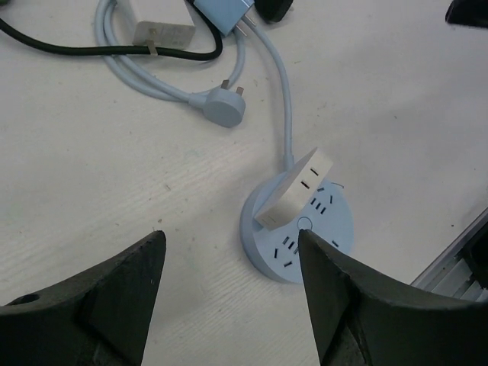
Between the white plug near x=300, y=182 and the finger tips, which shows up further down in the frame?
the finger tips
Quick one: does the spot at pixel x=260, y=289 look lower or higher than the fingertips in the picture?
lower
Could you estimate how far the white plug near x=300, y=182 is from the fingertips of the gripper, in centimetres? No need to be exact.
7 cm
